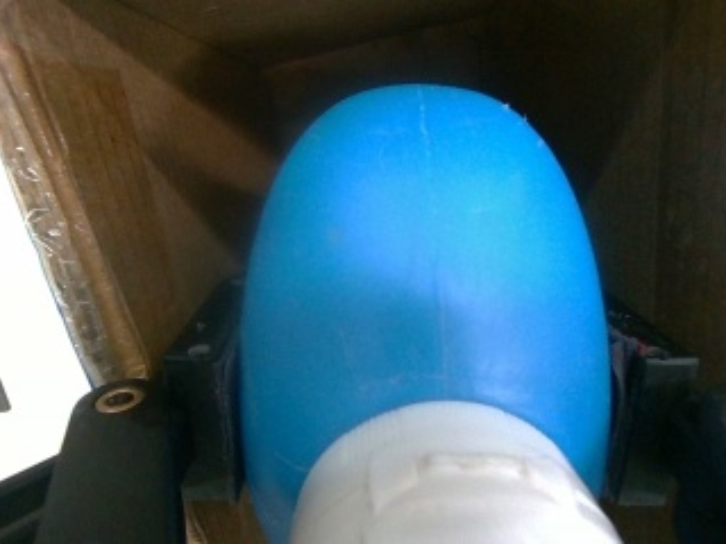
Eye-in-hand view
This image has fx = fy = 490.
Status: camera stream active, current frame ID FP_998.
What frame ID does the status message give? FP_998
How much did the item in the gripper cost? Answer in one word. Unknown
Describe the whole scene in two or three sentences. A smooth, rounded blue container with a white cap or neck is held between two black gripper fingers. Behind it are the brown walls of what looks like a cardboard box, partly in shadow. A bright white area shows at the left edge.
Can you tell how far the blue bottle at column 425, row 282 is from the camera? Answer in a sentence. Along the camera's viewing axis, the blue bottle at column 425, row 282 is 6.8 cm out.
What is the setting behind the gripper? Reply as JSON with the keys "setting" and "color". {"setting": "inside or over a cardboard box", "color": "brown"}
